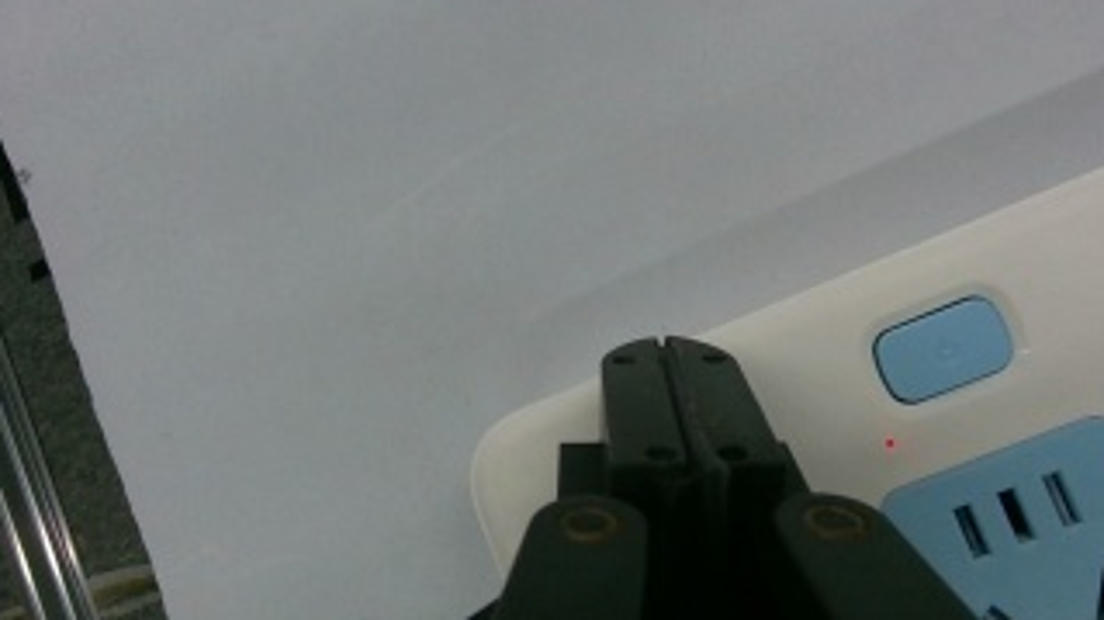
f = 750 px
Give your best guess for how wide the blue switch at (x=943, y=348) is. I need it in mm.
11 mm

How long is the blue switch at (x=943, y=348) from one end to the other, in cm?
1.9 cm

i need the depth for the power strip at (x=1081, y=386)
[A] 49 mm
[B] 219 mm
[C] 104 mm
[C] 104 mm

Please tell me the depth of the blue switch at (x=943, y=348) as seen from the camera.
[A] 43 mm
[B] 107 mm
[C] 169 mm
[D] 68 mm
[B] 107 mm

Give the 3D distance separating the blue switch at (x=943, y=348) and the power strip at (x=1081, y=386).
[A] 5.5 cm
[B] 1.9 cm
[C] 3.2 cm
[B] 1.9 cm

